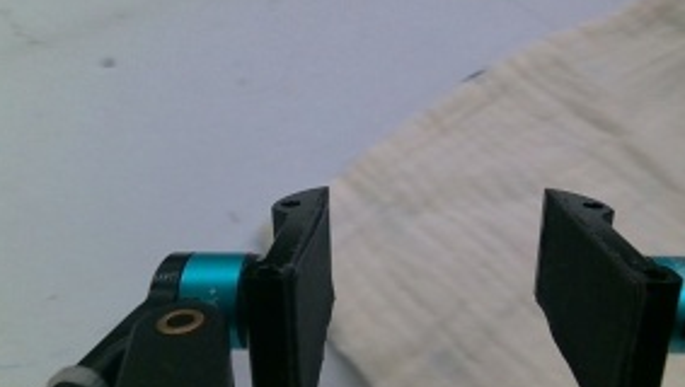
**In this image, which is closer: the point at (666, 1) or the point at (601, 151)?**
The point at (601, 151).

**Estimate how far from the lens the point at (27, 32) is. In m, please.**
Approximately 0.246 m.

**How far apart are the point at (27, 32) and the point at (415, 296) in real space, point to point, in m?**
Approximately 0.208 m.

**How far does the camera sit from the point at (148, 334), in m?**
Approximately 0.068 m.

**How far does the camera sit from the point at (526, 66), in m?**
Approximately 0.248 m.

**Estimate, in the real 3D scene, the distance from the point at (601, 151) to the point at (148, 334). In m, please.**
Approximately 0.203 m.

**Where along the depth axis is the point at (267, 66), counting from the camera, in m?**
Approximately 0.239 m.

